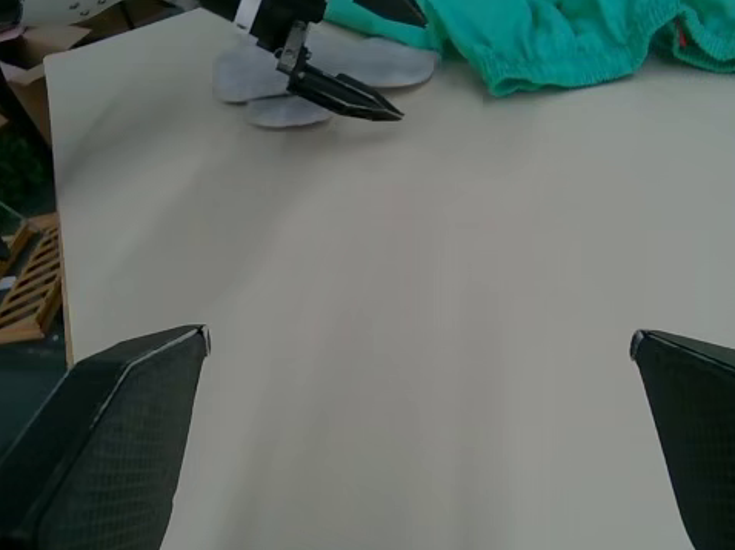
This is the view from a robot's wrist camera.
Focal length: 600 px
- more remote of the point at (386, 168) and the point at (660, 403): the point at (386, 168)
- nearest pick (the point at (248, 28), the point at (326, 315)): the point at (326, 315)
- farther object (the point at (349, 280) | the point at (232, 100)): the point at (232, 100)
